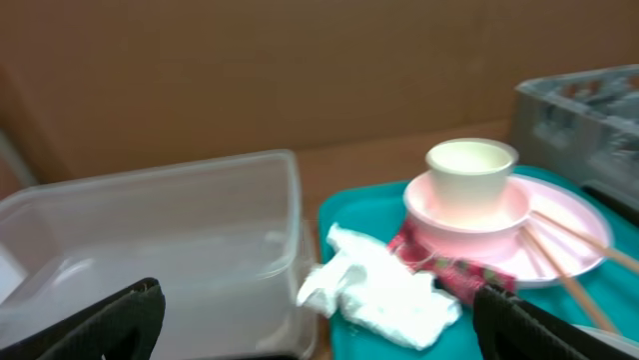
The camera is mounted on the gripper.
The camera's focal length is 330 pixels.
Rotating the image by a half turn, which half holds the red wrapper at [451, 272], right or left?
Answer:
left
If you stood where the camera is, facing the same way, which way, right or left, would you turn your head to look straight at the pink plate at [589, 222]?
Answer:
right
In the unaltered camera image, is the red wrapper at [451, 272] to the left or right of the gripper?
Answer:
right
